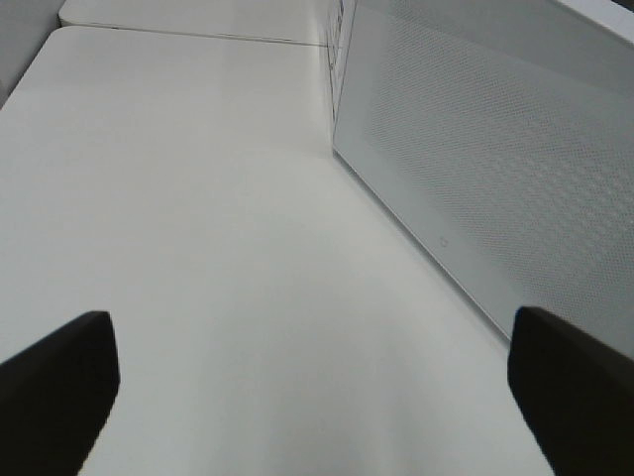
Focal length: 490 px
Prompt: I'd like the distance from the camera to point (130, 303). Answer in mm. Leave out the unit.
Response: 391

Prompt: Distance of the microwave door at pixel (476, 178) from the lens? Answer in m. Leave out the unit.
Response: 0.368

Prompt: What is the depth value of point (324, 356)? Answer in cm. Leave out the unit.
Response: 37.8

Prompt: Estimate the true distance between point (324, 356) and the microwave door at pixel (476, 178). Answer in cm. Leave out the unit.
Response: 17.8

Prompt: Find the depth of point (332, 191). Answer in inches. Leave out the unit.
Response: 19.7

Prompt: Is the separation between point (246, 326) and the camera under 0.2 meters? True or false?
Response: false

